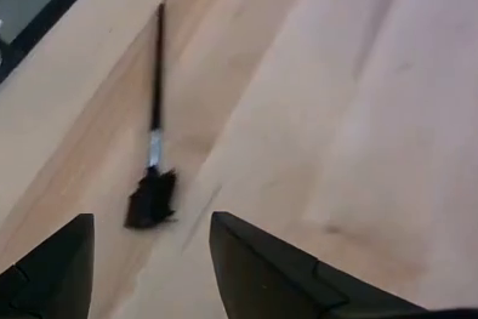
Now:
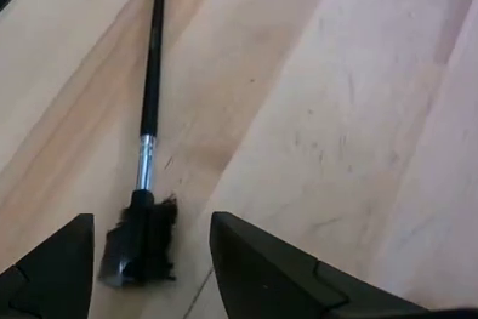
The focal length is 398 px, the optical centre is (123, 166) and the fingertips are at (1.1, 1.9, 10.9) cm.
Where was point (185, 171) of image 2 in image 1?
[182, 152]
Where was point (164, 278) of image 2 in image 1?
[168, 221]
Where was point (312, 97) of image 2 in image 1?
[269, 105]
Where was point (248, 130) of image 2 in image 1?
[225, 125]
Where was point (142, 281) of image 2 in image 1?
[152, 225]
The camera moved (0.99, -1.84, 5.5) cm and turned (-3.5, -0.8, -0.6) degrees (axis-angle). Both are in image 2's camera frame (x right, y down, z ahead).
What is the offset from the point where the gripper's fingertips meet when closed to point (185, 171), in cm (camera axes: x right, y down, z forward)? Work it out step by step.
In image 1: (182, 152)
Lens distortion: small
With the camera's turn undone = (182, 152) rotated by (3.5, 0.8, 0.6) degrees = (188, 128)
Parallax in y = 128 − 171 = -43 px
Pixels from centre = 128 − 166 = -38 px
Depth = (focal length × move down − pixels from centre × move ahead) / parallax = (398 × (-1.84) − (-38) × 5.5) / (-43) = (-732.32 − (-209)) / (-43) = -523.32 / (-43) = 12.2 cm
Right of the camera = (x − centre x) × depth / focal length = (185 − 123) × 12.2 / 398 = 1.9 cm
Down from the camera = (y − centre y) × depth / focal length = (171 − 166) × 12.2 / 398 = 0.2 cm
Offset = (right, down, depth) − fingertips = (1.9, 0.2, 12.2) − (1.1, 1.9, 10.9) = (0.8, -1.7, 1.3) cm
If I closed now, would that point be between the fingertips? no
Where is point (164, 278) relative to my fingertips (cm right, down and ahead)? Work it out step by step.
In image 1: (168, 221)
Lens distortion: small
With the camera's turn undone = (168, 221) rotated by (3.5, 0.8, 0.6) degrees = (173, 197)
Parallax in y = 197 − 278 = -81 px
Pixels from centre = 197 − 166 = 31 px
Depth = (focal length × move down − pixels from centre × move ahead) / parallax = (398 × (-1.84) − 31 × 5.5) / (-81) = (-732.32 − 170.5) / (-81) = -902.82 / (-81) = 11.1 cm
Right of the camera = (x − centre x) × depth / focal length = (164 − 123) × 11.1 / 398 = 1.1 cm
Down from the camera = (y − centre y) × depth / focal length = (278 − 166) × 11.1 / 398 = 3.1 cm
Offset = (right, down, depth) − fingertips = (1.1, 3.1, 11.1) − (1.1, 1.9, 10.9) = (0.0, 1.2, 0.2) cm
If I closed now, would that point be between the fingertips? maybe
